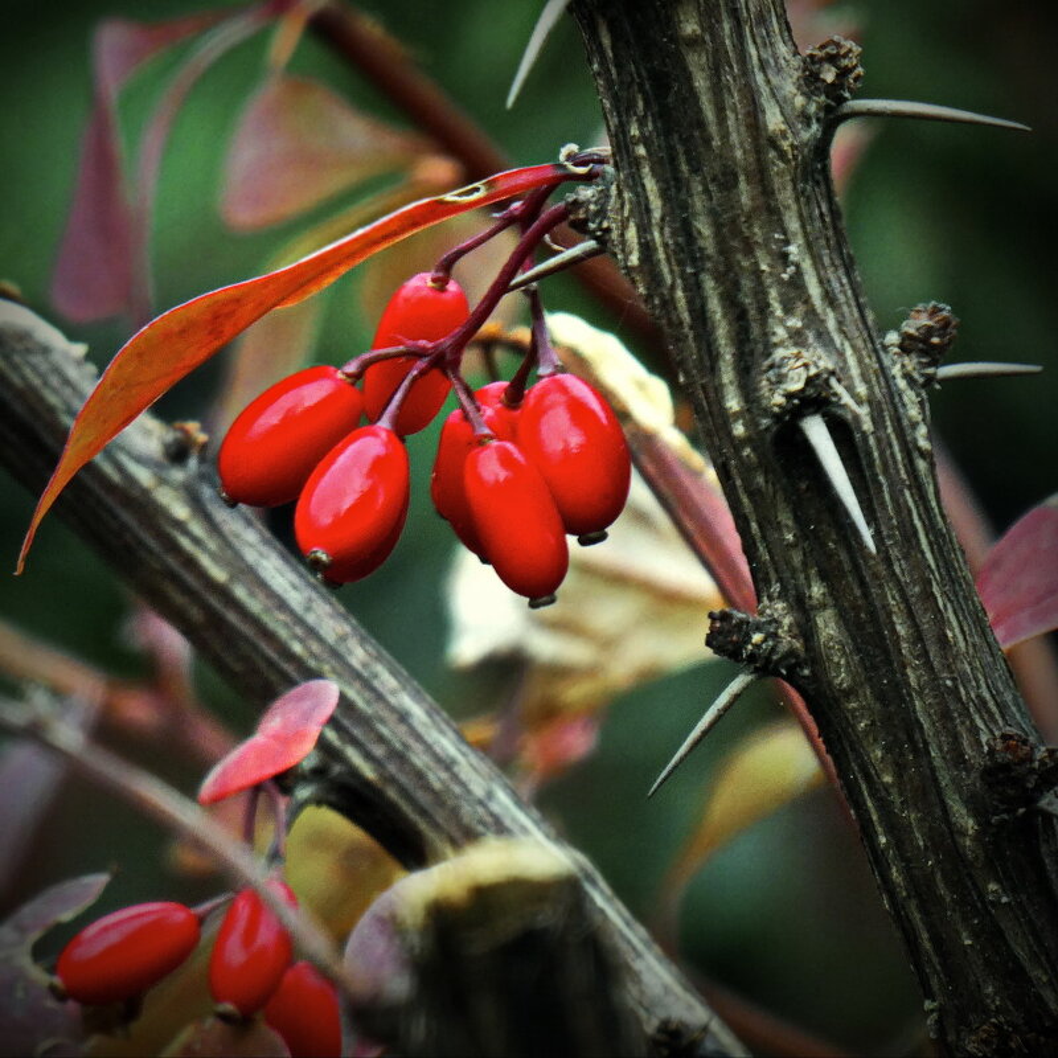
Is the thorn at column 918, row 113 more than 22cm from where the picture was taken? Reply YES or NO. NO
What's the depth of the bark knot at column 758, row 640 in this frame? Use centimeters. ~11.0cm
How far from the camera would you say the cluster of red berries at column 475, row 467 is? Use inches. ~4.6in
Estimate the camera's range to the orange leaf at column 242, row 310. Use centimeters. ~10.9cm
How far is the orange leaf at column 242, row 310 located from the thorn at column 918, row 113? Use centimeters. ~4.2cm
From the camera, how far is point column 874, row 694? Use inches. ~4.4in
